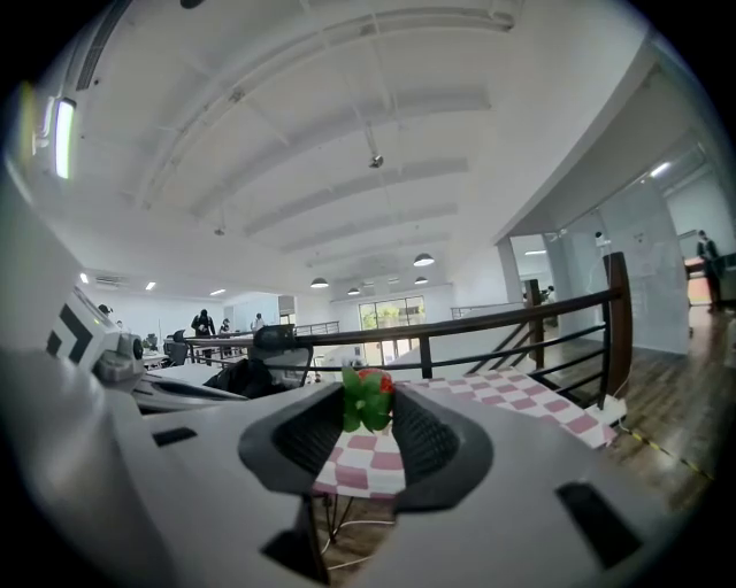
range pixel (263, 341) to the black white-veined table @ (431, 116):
no black white-veined table visible
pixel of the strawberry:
(369, 395)
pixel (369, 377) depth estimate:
0.1 m
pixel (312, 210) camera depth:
3.6 m
